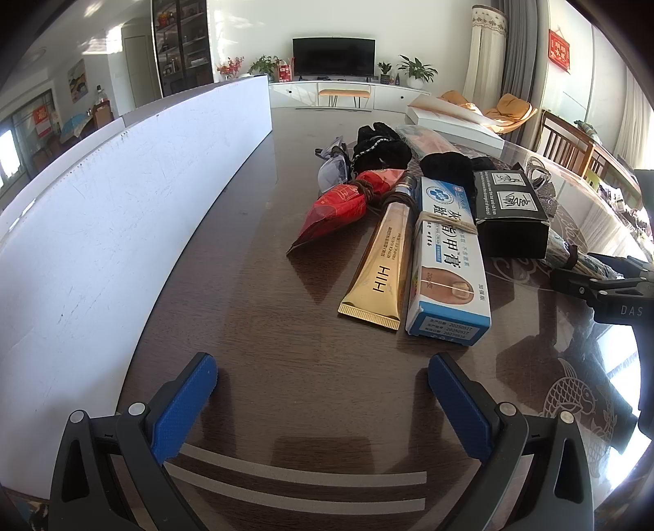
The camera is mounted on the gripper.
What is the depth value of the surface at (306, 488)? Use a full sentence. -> From the lens, the surface at (306, 488) is about 7.8 cm away.
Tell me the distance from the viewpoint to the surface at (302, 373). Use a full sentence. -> Looking through the camera, the surface at (302, 373) is about 11.3 cm away.
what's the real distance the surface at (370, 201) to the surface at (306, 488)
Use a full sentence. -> The 3D distance between the surface at (370, 201) and the surface at (306, 488) comes to 18.4 cm.
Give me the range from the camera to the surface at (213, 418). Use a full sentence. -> The distance from the camera to the surface at (213, 418) is 9.7 cm.
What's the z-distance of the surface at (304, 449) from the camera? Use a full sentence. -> From the viewpoint of this photo, the surface at (304, 449) is 9.0 cm away.
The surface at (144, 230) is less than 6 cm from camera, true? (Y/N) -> N
